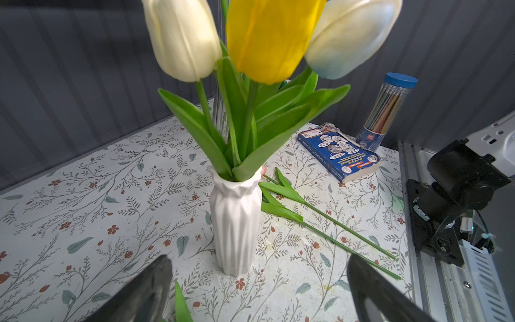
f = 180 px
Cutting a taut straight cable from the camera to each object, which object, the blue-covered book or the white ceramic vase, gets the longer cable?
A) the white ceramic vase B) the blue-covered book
B
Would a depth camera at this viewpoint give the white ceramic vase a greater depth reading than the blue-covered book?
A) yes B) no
B
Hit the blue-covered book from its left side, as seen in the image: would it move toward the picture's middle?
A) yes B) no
B
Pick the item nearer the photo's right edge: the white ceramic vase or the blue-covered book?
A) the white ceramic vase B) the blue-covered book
B
